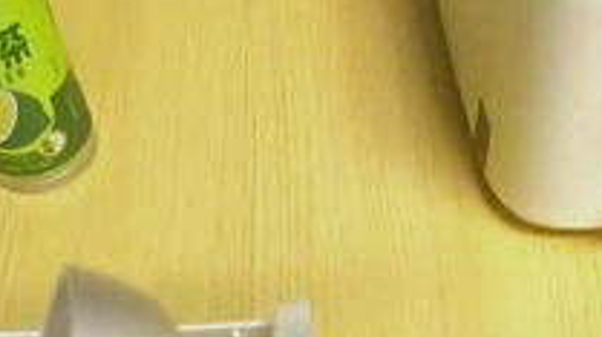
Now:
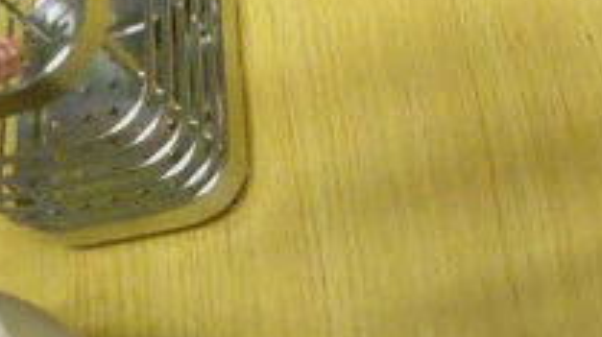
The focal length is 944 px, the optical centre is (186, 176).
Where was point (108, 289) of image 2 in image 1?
out of view
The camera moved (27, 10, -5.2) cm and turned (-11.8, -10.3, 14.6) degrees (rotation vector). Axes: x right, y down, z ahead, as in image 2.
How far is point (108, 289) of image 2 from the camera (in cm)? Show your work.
Match in image 1: out of view, so can't triangulate
Estimated depth ≈ 28.7 cm
